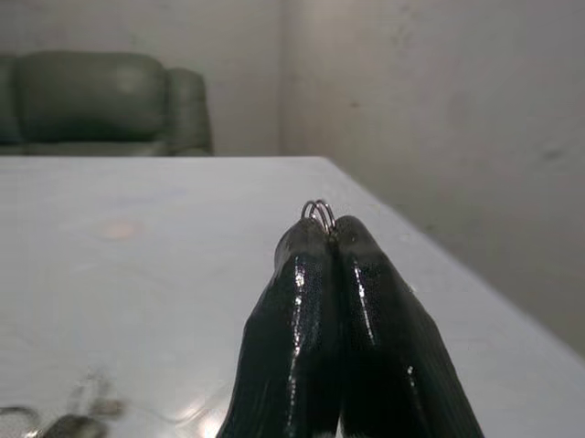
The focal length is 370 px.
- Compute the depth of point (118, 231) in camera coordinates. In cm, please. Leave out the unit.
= 44.5
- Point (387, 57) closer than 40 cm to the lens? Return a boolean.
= false
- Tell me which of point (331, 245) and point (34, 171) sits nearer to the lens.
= point (331, 245)
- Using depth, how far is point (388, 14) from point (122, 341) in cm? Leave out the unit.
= 80.3
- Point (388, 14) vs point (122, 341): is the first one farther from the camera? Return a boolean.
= true
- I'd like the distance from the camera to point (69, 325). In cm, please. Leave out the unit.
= 28.8
